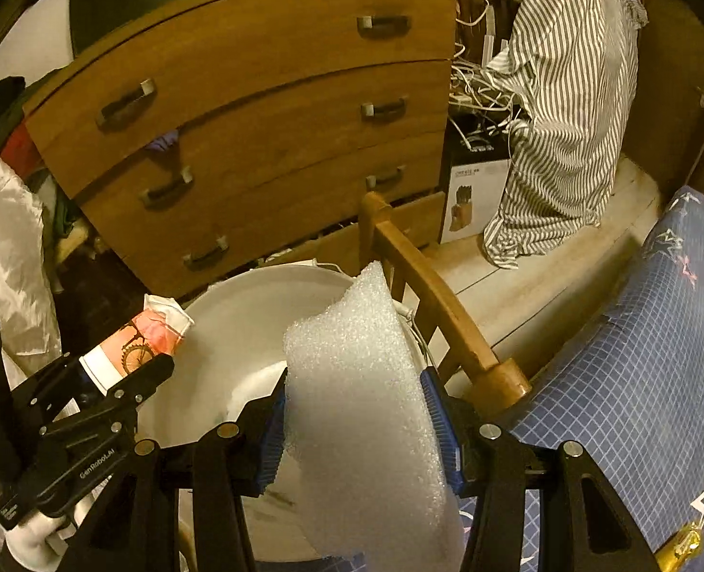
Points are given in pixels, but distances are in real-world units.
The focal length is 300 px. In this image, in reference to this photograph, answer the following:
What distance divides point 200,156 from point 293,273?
30.7cm

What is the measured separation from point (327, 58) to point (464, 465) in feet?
1.66

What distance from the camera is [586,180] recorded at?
0.78 m

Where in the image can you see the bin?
(235,336)

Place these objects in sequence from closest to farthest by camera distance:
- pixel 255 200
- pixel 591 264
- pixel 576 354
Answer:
pixel 576 354
pixel 255 200
pixel 591 264

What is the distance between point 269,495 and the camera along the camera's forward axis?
279 millimetres

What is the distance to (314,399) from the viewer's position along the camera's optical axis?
0.10 metres

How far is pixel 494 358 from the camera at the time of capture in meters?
0.20

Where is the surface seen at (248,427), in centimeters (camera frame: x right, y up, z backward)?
(-3.1, -4.2, -7.7)

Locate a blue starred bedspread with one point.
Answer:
(648, 356)

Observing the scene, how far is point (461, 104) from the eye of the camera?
1.772 ft

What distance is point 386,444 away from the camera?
8.1 centimetres

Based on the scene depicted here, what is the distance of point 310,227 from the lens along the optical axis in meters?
0.63

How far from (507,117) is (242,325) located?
0.78m

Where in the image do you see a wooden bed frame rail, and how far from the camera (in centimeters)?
[437,308], 23.7 centimeters

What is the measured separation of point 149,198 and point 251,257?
0.27m

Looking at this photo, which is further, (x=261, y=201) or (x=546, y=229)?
(x=546, y=229)

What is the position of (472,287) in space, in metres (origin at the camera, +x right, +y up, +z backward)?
(0.348, -0.002, -0.806)

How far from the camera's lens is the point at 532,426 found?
184 millimetres

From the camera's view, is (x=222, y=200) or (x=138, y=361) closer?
(x=138, y=361)
